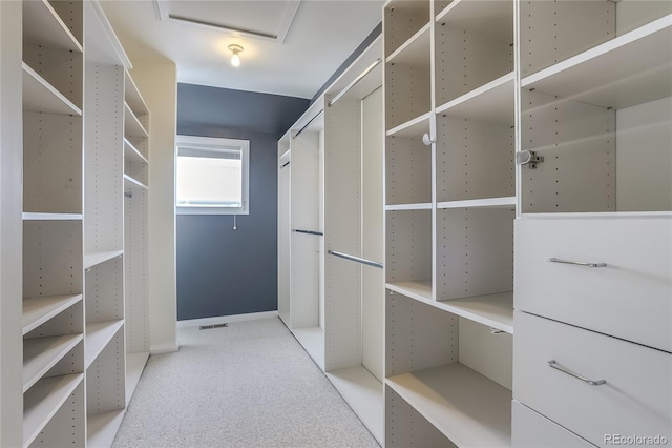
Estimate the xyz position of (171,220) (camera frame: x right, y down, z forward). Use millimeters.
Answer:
(-1569, -35, 3023)

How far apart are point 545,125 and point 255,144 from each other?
3.59 metres

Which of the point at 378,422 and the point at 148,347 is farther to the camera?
the point at 148,347

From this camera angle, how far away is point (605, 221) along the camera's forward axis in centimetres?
70

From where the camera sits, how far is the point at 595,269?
2.36 ft

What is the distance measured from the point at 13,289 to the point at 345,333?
7.42ft

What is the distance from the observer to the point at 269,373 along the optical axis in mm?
2578

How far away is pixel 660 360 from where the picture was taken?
2.02 feet

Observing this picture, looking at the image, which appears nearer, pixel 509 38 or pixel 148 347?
pixel 509 38

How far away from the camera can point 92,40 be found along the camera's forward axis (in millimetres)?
1670

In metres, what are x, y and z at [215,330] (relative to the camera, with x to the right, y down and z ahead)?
(-1.36, 1.20, 3.58)

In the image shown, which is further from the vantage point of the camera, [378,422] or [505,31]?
[378,422]

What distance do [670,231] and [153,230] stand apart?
11.0 ft

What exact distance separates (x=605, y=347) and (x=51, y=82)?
6.95 feet

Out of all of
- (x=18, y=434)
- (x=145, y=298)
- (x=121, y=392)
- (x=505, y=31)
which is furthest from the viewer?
(x=145, y=298)

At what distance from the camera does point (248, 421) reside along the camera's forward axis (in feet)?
6.45

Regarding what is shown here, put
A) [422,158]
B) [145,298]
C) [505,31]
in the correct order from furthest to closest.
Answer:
[145,298], [422,158], [505,31]

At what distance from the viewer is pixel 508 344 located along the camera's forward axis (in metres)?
1.43

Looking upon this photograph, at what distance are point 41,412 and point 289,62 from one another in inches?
114

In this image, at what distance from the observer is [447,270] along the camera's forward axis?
1.27m

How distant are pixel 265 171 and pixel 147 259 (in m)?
1.74

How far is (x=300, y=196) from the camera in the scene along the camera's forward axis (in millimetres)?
3449

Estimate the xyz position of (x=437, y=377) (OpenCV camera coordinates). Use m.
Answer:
(0.50, 0.76, 1.57)
